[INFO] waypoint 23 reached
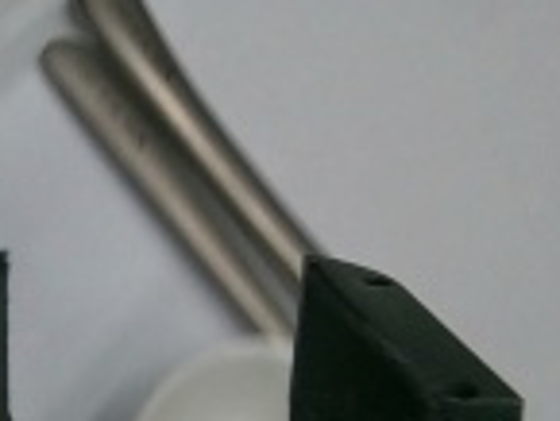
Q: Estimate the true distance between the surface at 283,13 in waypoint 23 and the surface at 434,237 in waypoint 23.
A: 7.5 centimeters
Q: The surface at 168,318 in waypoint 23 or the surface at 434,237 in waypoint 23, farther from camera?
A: the surface at 434,237 in waypoint 23
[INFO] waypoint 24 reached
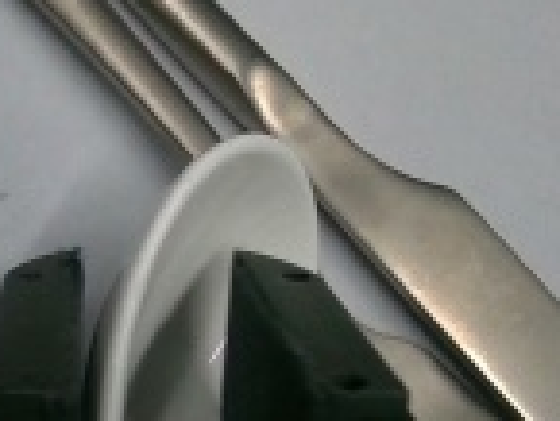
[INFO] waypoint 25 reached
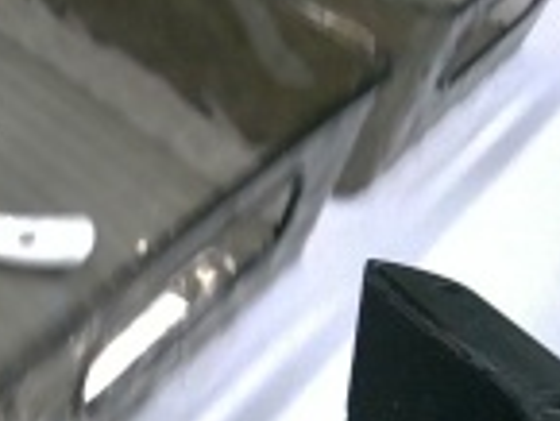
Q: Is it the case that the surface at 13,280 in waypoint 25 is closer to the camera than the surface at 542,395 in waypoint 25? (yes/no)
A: no
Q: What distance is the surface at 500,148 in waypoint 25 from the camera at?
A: 34.8 centimeters
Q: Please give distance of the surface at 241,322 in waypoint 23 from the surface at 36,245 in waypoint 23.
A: 4.5 centimeters
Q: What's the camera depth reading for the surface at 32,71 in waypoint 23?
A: 19.4 centimeters
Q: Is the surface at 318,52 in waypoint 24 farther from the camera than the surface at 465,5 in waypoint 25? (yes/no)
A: no
